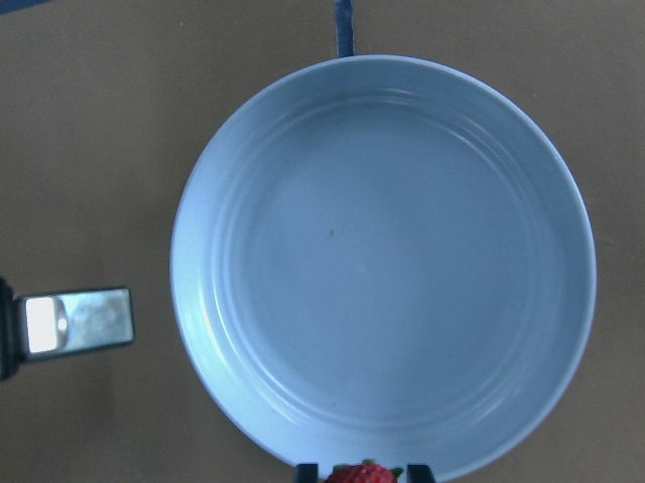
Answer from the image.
[INFO] range delta the spot at column 257, row 18 minus the spot at column 582, row 404: 1.9 inches.
[INFO] dist the spot at column 63, row 15 to the spot at column 570, row 389: 14.4 inches.
[INFO] nearest pick (the spot at column 543, row 27, the spot at column 63, row 15): The spot at column 543, row 27.
[INFO] the spot at column 262, row 74–the spot at column 252, row 366 distance: 6.4 inches.
[INFO] measured depth of the spot at column 570, row 389: 8.5 inches.
[INFO] camera-to-spot at column 262, row 74 distance: 10.3 inches.
